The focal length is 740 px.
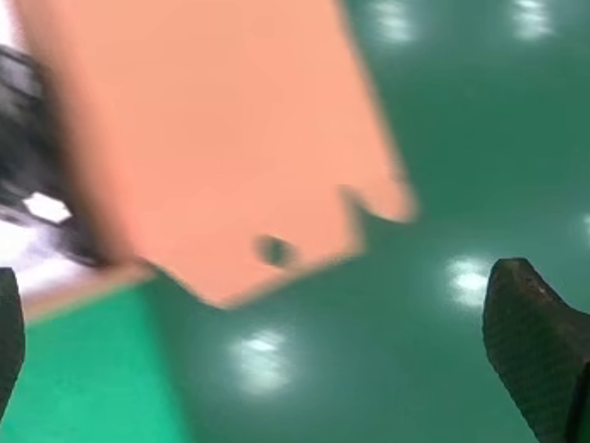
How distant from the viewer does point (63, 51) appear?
0.44 metres

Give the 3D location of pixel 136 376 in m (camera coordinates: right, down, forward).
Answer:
(-0.106, 0.102, 0.477)

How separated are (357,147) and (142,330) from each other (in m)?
0.20

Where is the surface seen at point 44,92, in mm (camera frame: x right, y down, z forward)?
(-162, -84, 463)

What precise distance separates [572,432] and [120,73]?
0.38 metres

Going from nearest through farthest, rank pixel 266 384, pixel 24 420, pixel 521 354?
pixel 521 354
pixel 24 420
pixel 266 384

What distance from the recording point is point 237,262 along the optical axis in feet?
1.53

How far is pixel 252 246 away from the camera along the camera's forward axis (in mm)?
471

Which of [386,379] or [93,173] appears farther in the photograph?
[386,379]

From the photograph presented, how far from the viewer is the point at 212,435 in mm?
505

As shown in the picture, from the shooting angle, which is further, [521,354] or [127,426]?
[127,426]

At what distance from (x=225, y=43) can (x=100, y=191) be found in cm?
12.7

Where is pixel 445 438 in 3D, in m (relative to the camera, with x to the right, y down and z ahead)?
(0.130, 0.192, 0.663)

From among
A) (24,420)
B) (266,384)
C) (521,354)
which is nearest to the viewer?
(521,354)

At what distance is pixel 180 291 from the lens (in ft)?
1.68

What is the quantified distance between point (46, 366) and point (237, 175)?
17.0 cm

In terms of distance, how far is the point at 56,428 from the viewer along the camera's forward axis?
1.419 ft

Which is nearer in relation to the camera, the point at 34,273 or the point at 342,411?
the point at 34,273

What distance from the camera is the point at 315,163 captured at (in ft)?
1.66

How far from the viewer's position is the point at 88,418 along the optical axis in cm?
44.7

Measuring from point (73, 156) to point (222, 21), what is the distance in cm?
13.1

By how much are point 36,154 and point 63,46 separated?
7.0cm

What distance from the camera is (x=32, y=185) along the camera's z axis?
449 mm
